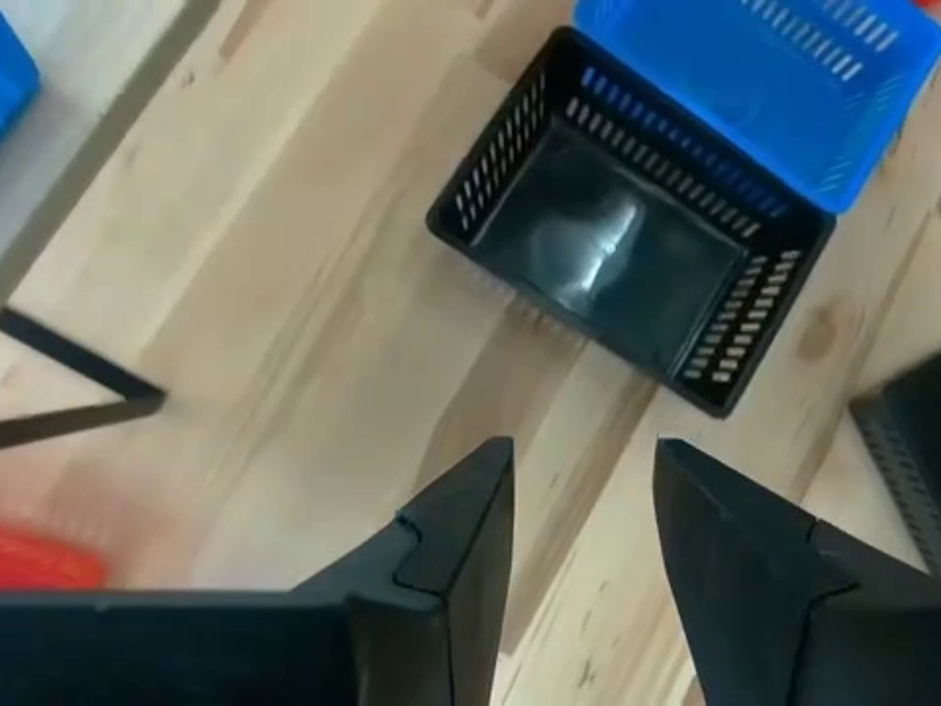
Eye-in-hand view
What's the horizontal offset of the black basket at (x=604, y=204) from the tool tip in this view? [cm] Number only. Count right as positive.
2.4
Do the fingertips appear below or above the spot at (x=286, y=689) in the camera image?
Above.
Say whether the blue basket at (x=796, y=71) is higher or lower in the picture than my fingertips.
Higher.
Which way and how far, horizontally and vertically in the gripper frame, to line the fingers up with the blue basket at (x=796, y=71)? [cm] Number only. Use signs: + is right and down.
(13.5, -8.6)
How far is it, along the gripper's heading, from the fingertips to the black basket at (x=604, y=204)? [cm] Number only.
24.5
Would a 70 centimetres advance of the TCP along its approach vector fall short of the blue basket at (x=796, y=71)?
No.
